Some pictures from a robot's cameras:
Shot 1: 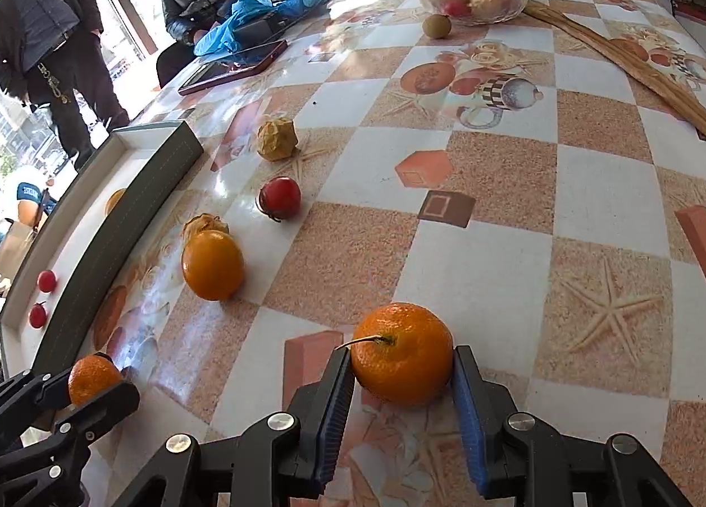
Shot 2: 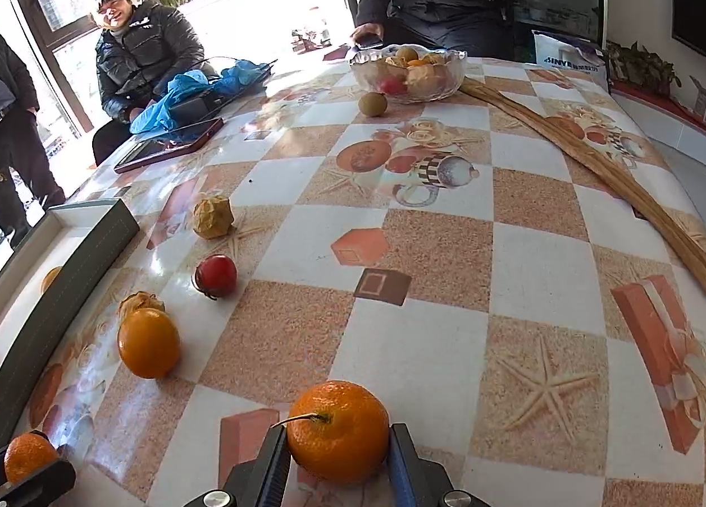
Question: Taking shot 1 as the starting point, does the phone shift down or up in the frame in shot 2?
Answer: down

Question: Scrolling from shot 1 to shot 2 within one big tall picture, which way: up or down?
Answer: up

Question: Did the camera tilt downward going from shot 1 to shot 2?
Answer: no

